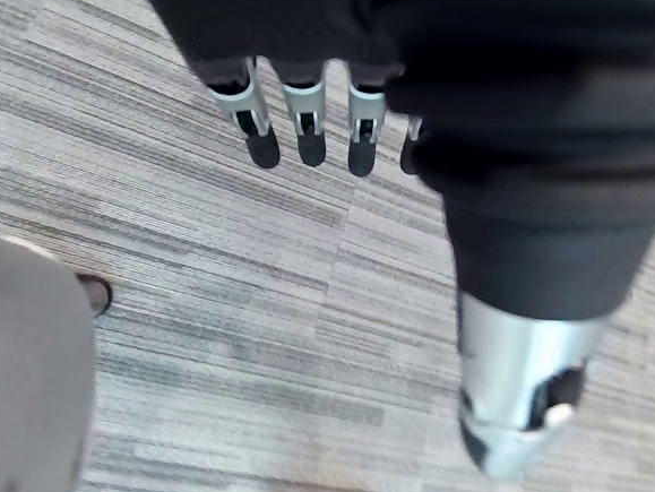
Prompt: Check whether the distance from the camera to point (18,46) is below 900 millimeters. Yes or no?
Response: yes

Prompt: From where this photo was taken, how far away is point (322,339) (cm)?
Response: The z-distance from the camera to point (322,339) is 60.0 centimeters.

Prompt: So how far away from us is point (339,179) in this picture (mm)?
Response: Seen from the camera, point (339,179) lies at a depth of 640 millimeters.

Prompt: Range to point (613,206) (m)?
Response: Measured from the camera, point (613,206) is 0.051 meters away.

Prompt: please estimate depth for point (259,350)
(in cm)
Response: Looking through the camera, point (259,350) is about 57.3 centimeters away.

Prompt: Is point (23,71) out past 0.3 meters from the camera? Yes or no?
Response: yes

